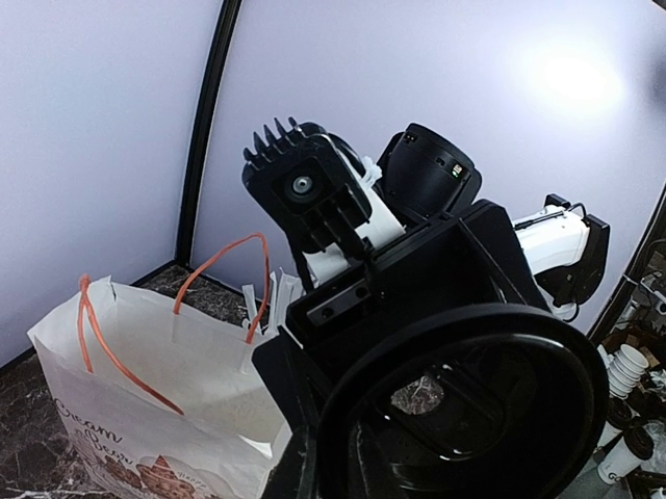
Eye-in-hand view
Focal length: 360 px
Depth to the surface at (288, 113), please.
28.2in
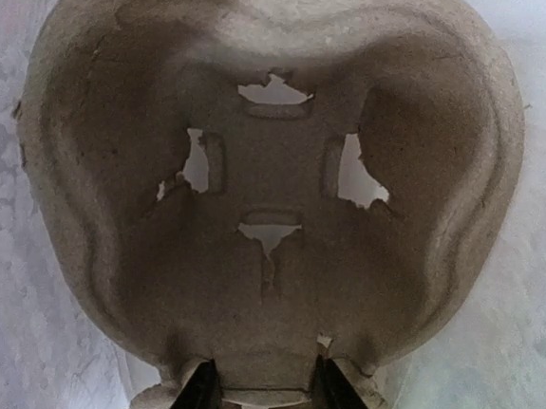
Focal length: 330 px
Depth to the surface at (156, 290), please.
3.4in
